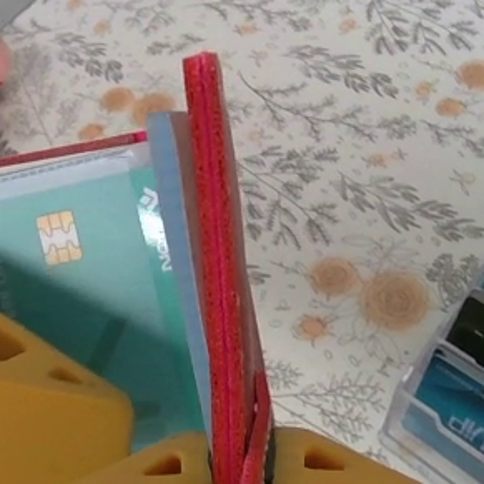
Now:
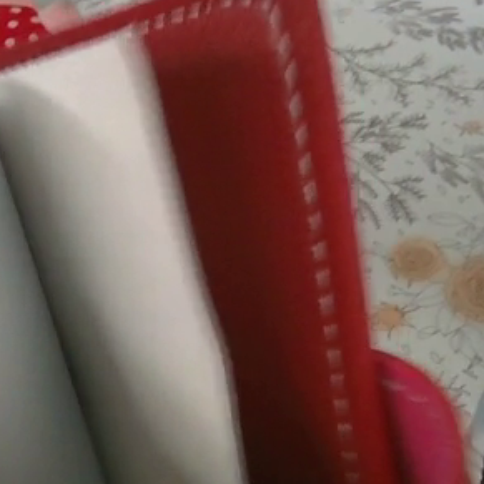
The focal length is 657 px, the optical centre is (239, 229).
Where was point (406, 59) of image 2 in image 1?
[317, 99]
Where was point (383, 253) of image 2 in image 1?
[304, 272]
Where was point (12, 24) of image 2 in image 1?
out of view
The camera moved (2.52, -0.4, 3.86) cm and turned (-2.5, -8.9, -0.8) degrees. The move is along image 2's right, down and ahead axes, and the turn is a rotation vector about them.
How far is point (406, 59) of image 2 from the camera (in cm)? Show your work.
Same point in image 1: (317, 99)
Lens distortion: small
With the camera's turn undone = (317, 99) rotated by (2.5, 8.9, 0.8) degrees = (427, 66)
Shift in x = 427 - 406 = 21 px
Pixels from centre = 427 - 239 = 188 px
Depth = (focal length · move right - pixels from centre · move ahead) / shift = (657 · 2.52 - 188 · 3.86) / 21 = (1655.64 - 725.68) / 21 = 929.96 / 21 = 44.3 cm
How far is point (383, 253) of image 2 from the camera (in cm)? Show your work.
Same point in image 1: (304, 272)
Lens distortion: small
With the camera's turn undone = (304, 272) rotated by (2.5, 8.9, 0.8) degrees = (409, 246)
Shift in x = 409 - 383 = 26 px
Pixels from centre = 409 - 239 = 170 px
Depth = (focal length · move right - pixels from centre · move ahead) / shift = (657 · 2.52 - 170 · 3.86) / 26 = (1655.64 - 656.2) / 26 = 999.44 / 26 = 38.4 cm
